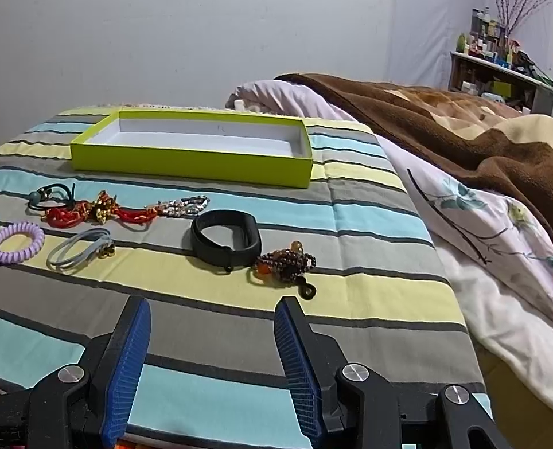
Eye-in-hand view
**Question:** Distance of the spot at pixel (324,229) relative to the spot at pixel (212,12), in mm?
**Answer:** roughly 1353 mm

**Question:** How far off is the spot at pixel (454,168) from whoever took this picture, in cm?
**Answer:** roughly 65.6 cm

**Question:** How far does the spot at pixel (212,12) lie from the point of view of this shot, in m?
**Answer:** roughly 1.286 m

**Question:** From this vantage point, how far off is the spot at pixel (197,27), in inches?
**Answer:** roughly 50.9 in

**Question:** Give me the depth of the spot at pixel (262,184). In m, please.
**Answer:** roughly 0.373 m

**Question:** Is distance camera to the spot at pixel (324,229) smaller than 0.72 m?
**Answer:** yes

